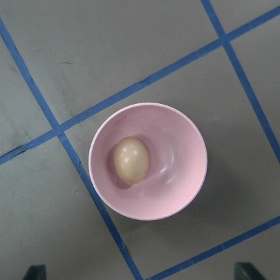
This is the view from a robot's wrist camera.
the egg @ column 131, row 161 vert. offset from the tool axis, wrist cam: 3.5 cm up.
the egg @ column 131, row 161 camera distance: 36.9 cm.
